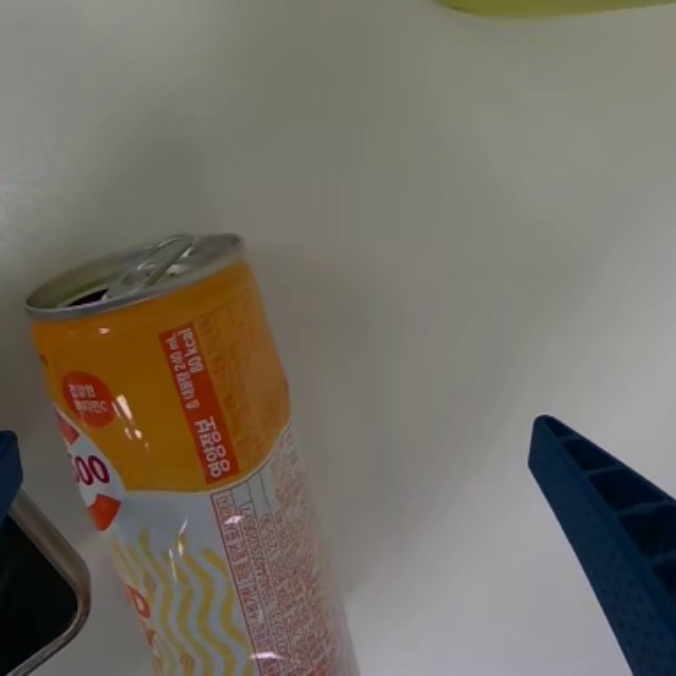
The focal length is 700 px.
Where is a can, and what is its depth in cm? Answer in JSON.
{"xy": [172, 392], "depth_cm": 14.1}
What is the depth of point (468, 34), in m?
0.200
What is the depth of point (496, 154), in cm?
20.8
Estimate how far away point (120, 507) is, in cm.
15.3
